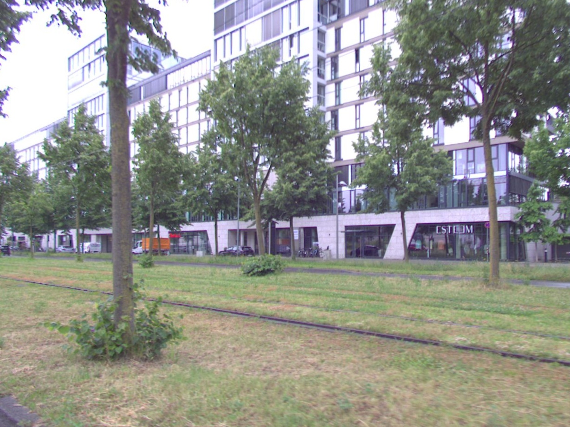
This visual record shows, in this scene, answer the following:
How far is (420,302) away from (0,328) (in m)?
8.52

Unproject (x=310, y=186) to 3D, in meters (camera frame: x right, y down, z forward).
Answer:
(1.91, -1.86, 33.27)

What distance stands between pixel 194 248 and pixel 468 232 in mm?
43964

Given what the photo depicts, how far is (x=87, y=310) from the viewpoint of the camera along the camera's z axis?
10.6 meters

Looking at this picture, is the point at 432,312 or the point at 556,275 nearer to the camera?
the point at 432,312

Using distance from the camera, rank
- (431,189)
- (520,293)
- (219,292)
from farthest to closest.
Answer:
1. (431,189)
2. (219,292)
3. (520,293)

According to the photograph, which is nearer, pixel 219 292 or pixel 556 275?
pixel 219 292

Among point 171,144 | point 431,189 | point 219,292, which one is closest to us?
point 219,292

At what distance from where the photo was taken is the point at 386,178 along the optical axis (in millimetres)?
27649

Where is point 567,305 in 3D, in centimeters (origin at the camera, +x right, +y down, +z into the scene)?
(657, 208, 1024)

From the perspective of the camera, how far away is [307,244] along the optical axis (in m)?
54.4

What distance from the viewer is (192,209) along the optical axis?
41.6 metres

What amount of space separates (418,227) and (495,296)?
31.3 m

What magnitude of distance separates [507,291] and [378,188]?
1657cm

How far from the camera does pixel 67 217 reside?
63.0m

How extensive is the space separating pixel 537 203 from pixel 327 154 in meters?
24.1

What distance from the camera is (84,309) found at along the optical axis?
10.9 meters

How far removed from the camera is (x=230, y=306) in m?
10.8

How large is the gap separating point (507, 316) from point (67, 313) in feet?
29.0

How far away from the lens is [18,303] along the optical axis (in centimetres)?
1213

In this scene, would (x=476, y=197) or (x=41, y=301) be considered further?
(x=476, y=197)

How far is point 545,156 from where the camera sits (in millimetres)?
21796

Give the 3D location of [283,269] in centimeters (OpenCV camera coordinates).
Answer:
(-5, 237, 2027)
